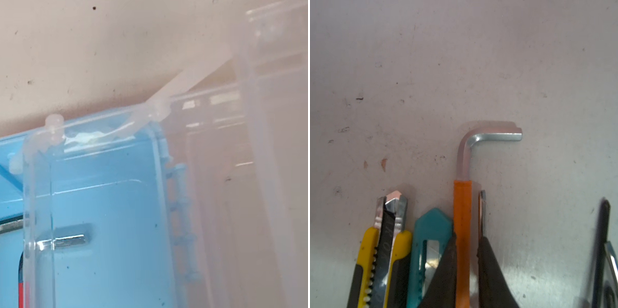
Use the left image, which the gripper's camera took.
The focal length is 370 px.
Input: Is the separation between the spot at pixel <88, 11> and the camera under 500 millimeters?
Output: yes
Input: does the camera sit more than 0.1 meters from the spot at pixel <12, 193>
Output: yes
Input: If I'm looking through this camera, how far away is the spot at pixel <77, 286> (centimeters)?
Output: about 22.9 centimeters
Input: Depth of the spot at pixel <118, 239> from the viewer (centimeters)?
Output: about 23.9 centimeters
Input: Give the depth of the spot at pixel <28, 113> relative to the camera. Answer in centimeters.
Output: about 29.1 centimeters
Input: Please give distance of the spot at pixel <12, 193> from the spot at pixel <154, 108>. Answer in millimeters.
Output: about 133 millimeters
